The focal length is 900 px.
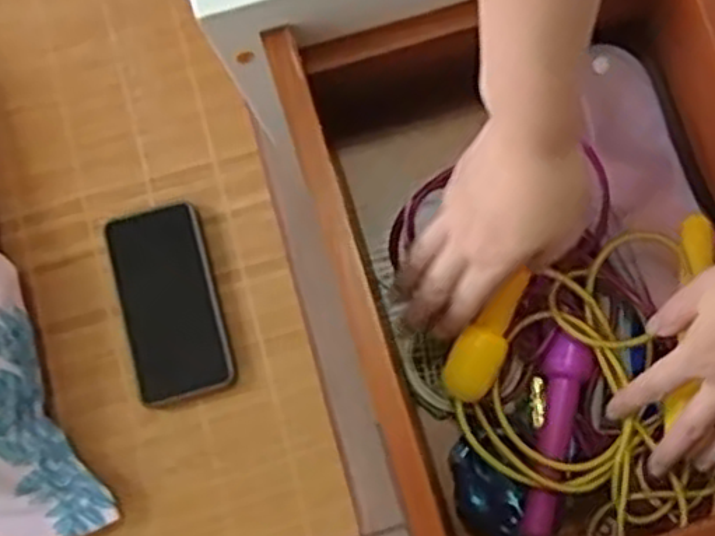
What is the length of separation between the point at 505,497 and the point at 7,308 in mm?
446

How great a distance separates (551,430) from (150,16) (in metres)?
0.562

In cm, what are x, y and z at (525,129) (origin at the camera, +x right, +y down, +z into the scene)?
(8.2, -6.7, 43.1)

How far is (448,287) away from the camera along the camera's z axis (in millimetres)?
527

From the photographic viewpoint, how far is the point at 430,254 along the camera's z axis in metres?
0.530

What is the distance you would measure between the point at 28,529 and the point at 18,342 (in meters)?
0.149

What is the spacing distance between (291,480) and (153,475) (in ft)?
0.375

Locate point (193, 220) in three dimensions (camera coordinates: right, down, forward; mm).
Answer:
(-134, -40, 818)

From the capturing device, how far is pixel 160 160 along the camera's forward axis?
851 millimetres

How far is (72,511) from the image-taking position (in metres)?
0.749

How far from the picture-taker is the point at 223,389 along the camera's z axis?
788 mm

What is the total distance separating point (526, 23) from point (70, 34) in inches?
24.41

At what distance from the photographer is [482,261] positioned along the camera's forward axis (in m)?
0.501

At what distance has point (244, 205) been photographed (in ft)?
2.716

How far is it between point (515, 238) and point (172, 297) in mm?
411

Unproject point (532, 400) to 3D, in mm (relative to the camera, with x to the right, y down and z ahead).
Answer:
(118, 90, 592)

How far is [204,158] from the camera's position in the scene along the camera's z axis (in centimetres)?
84.0

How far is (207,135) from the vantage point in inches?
33.12
